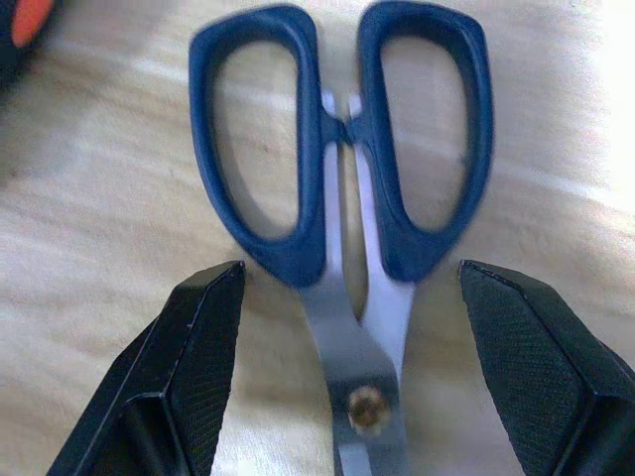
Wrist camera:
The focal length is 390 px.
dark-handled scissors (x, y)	(341, 213)
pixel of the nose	Not in frame.
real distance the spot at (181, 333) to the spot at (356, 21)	10.1 centimetres.
